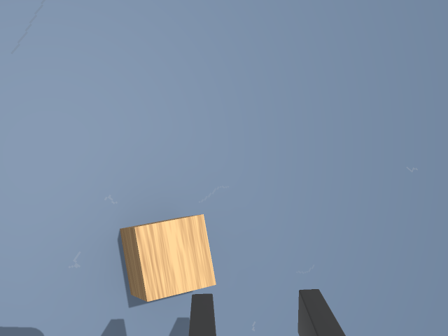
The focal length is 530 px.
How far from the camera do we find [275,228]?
240 mm

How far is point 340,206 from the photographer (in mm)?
255

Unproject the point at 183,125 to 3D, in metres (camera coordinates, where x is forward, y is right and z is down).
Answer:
(0.229, -0.018, -0.018)

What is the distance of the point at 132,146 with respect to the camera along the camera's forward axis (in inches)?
8.64

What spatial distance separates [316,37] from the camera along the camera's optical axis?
0.859ft

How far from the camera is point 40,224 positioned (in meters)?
0.202

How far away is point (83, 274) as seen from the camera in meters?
0.206

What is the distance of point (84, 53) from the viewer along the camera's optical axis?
0.217 metres

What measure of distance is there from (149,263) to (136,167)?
4.6cm

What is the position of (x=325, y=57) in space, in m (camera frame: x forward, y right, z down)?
(0.262, 0.051, -0.055)

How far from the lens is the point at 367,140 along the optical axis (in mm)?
266

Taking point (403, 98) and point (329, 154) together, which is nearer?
point (329, 154)

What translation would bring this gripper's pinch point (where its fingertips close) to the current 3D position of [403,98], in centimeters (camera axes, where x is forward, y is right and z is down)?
(14.7, 8.6, -7.3)

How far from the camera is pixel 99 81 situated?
0.714 feet

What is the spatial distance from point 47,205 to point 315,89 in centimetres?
13.6

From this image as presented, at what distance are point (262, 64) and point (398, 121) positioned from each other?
8.1cm

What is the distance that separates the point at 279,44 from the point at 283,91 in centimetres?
2.3

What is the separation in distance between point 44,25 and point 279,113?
10.9 centimetres

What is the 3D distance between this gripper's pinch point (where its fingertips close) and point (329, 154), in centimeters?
13.9

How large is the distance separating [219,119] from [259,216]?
47 mm

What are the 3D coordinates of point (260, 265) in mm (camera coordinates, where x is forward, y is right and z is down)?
(235, 16, 43)
